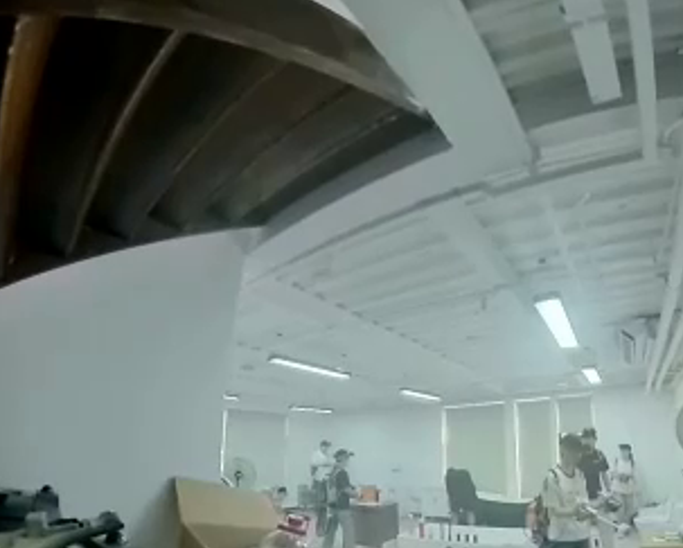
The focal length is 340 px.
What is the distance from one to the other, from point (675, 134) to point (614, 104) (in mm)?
456

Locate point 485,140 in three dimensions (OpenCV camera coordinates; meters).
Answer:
(0.486, -0.522, 1.232)

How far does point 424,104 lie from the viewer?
1171 mm

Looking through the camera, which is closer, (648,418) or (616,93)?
(616,93)

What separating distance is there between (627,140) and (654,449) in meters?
4.159

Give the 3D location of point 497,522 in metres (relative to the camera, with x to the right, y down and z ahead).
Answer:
(1.955, 3.453, 3.567)

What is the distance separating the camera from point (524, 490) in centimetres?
347.1

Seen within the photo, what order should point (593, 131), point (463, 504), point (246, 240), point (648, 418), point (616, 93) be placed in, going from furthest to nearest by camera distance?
point (463, 504)
point (648, 418)
point (246, 240)
point (593, 131)
point (616, 93)

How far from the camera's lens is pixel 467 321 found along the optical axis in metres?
3.218

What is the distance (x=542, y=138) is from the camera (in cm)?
120.7

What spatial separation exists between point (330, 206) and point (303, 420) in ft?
15.613

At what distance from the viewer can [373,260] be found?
8.460 ft

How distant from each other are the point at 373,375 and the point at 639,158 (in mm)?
4247

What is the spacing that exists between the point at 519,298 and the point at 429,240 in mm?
807

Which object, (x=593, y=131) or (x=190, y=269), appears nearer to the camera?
(x=593, y=131)

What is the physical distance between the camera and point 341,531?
3945 mm

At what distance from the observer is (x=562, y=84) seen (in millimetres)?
1125

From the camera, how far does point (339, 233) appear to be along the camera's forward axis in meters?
1.948

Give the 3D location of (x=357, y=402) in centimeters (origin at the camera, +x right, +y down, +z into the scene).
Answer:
(15.7, 192.2, 510.7)

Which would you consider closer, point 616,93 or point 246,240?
point 616,93

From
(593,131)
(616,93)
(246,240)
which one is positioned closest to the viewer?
(616,93)

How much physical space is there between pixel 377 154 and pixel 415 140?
0.206m

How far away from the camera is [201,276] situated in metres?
1.911
